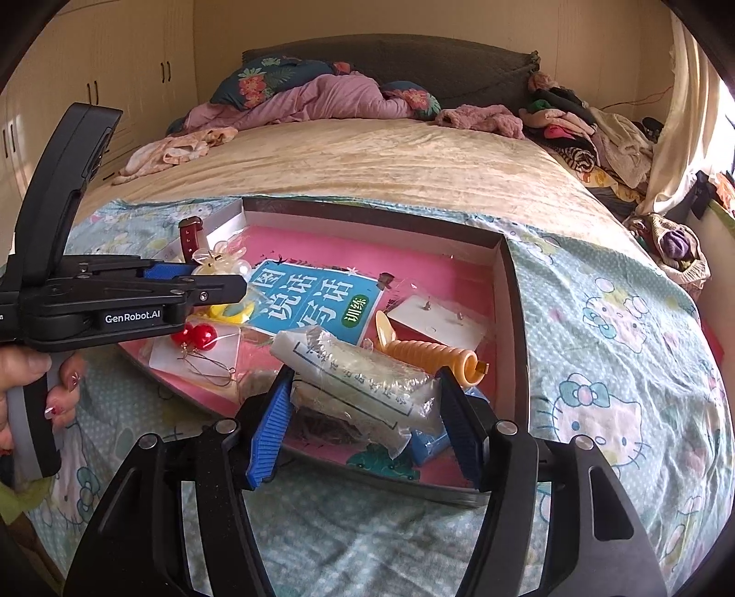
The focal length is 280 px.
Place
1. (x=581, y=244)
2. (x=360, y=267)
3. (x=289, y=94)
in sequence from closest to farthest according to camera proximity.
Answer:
(x=360, y=267)
(x=581, y=244)
(x=289, y=94)

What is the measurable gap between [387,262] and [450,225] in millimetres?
70

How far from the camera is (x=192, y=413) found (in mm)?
138

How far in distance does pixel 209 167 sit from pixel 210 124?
787 millimetres

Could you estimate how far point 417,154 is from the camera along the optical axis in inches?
22.97

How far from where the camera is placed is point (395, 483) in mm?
92

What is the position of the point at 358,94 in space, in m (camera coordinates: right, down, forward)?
(-0.032, -0.978, 1.079)

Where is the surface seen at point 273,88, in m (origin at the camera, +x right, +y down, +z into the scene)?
(-0.436, -1.015, 1.016)

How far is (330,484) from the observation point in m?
0.120

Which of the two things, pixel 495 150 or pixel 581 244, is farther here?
pixel 495 150

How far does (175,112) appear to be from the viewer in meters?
1.692

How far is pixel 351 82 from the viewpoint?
1.060 metres

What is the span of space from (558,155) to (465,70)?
0.809 m

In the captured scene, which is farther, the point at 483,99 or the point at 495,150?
the point at 483,99

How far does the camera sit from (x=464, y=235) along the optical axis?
0.251m

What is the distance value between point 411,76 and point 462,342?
6.013 feet

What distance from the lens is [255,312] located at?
194mm
